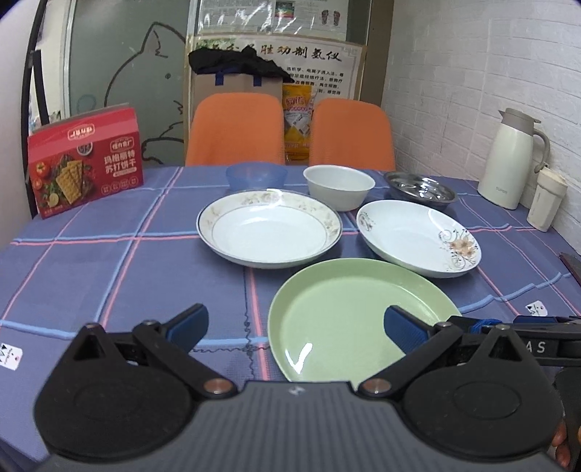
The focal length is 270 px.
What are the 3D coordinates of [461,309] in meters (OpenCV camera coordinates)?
(0.177, 0.075, 0.252)

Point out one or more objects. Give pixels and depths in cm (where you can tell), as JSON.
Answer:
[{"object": "shiny metal bowl", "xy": [420, 190]}, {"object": "plain light green plate", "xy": [349, 320], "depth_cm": 23.4}, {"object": "see-through blue plastic bowl", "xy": [256, 175]}, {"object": "worktop", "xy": [91, 276], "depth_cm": 23.8}, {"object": "white brick wall", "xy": [472, 73], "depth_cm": 67.2}, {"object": "plain white bowl", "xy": [338, 186]}]

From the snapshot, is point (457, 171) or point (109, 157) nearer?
point (109, 157)

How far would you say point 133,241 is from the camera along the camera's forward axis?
11.87 inches

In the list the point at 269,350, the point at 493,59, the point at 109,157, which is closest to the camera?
the point at 269,350

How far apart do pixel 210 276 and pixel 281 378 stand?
134mm

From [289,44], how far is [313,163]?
74.5 cm

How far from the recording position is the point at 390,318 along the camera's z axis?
0.425 ft

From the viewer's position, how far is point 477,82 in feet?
2.172

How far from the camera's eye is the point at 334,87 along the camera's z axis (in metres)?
1.305

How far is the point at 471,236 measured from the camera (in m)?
0.336

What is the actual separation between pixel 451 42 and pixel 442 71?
142 millimetres

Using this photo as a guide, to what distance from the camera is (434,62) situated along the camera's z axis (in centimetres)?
85.5

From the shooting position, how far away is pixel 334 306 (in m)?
0.248

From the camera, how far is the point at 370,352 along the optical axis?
207 mm

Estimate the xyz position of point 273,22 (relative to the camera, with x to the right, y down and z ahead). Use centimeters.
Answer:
(-13.4, -112.5, 105.0)

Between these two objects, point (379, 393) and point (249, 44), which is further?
point (249, 44)

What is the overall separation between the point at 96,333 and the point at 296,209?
330 mm
